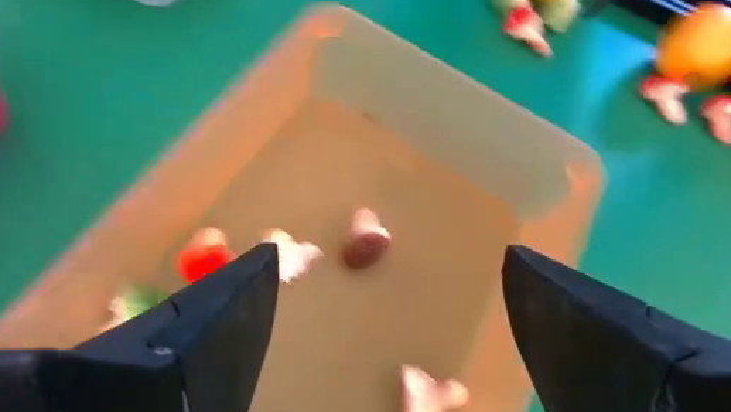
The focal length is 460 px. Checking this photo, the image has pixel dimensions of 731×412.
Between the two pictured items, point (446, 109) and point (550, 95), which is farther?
point (550, 95)

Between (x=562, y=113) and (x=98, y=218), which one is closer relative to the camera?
(x=98, y=218)

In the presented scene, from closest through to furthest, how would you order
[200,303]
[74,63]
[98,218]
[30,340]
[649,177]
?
[200,303] → [30,340] → [98,218] → [74,63] → [649,177]

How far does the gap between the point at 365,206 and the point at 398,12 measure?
0.594 ft

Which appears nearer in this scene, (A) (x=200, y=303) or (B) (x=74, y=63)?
(A) (x=200, y=303)

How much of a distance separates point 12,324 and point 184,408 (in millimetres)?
151

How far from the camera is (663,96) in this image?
0.373 metres

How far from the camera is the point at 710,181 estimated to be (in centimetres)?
35.9

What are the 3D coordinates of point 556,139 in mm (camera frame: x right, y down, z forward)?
(106, -37, 258)

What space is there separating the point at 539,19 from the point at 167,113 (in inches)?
12.03

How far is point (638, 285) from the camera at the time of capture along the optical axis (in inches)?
12.01

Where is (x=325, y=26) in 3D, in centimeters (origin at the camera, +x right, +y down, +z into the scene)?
(-2.4, -11.0, 27.5)

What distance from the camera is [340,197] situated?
288 mm

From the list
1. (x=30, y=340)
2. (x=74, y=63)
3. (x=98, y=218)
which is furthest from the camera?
(x=74, y=63)

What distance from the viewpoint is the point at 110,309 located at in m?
0.221

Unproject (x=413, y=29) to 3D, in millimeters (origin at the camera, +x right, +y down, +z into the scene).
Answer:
(38, -143, 367)

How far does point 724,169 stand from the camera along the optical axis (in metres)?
0.368

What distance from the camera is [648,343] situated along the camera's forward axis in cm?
6.5

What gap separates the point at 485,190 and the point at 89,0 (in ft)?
1.022

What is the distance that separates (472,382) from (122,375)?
0.708 ft

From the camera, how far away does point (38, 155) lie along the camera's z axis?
260 mm

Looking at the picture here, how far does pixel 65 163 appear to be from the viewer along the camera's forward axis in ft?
0.856

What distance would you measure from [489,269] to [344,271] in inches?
3.58
